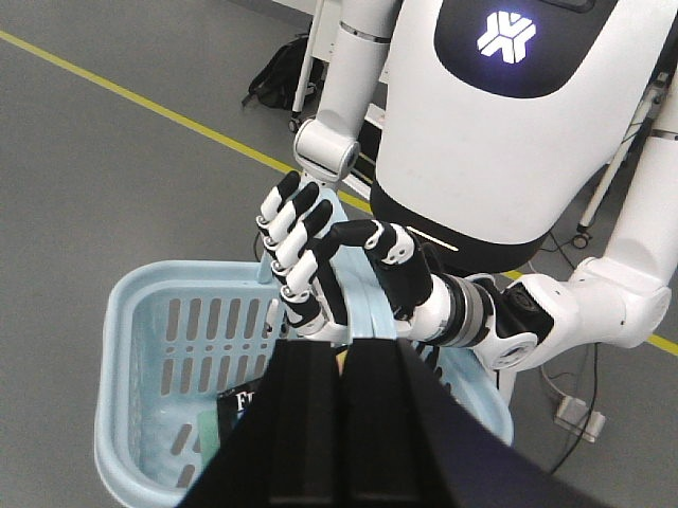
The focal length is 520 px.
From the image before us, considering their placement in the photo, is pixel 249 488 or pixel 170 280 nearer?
pixel 249 488

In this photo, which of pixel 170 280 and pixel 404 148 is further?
pixel 404 148

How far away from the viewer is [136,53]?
2909 millimetres

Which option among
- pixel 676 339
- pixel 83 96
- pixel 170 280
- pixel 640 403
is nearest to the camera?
pixel 170 280

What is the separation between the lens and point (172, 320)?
534 mm

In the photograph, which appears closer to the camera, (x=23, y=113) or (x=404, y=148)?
(x=404, y=148)

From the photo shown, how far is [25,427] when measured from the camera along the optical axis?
125.5 centimetres

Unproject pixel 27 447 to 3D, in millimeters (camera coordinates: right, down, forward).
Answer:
(-724, 493, 1220)

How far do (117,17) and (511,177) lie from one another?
10.879 feet

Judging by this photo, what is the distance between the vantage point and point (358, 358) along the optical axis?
0.112 m

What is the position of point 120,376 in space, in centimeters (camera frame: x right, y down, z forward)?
(-15.7, 10.2, 37.8)

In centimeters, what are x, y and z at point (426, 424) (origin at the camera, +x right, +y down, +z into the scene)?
(1.4, 3.1, 8.7)

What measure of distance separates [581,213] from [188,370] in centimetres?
212.7

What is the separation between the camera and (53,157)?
6.792ft

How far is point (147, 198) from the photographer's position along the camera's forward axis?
1.968 m

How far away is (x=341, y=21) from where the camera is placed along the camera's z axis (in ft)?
2.391

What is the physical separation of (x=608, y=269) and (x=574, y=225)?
1.734 m

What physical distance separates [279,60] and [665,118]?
6.964 ft

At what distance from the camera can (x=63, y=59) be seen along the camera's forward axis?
271.8 cm

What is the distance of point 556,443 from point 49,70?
2704 millimetres

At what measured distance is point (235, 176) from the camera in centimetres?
216.5

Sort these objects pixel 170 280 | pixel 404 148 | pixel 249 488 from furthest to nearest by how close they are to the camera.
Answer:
pixel 404 148 → pixel 170 280 → pixel 249 488

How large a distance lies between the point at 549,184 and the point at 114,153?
194.0cm
